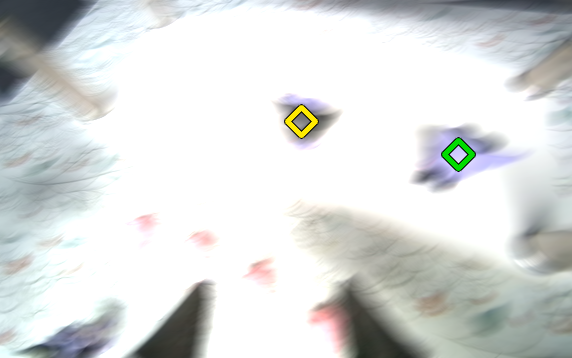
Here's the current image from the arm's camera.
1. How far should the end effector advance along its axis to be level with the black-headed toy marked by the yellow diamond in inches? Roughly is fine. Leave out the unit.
4
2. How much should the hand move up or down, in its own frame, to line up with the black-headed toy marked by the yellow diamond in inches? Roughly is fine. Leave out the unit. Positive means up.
2
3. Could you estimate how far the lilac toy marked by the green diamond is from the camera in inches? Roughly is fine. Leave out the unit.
6
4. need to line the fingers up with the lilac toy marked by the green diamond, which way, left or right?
right
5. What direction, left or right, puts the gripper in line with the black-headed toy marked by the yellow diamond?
right
